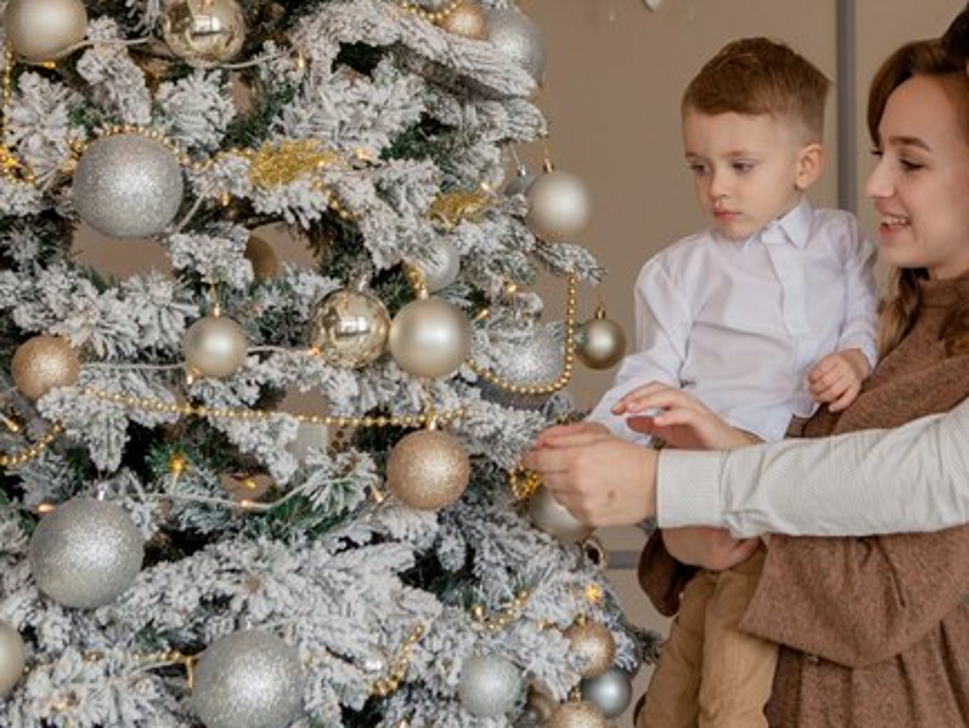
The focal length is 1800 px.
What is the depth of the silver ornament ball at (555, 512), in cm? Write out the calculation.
Edges: (531, 497), (580, 542)
True size ≈ 7.2 cm
Size in the image = √((580 − 531)² + (542 − 497)²) = 67 px
Depth = focal length × true size / size in the image = 1800 × 7.2 / 67 = 193.4 cm
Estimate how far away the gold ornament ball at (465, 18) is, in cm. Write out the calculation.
Edges: (438, 20), (486, 20)
True size ≈ 4.9 cm
Size in the image = 486 − 438 = 48 px
Depth = focal length × true size / size in the image = 1800 × 4.9 / 48 = 183.8 cm
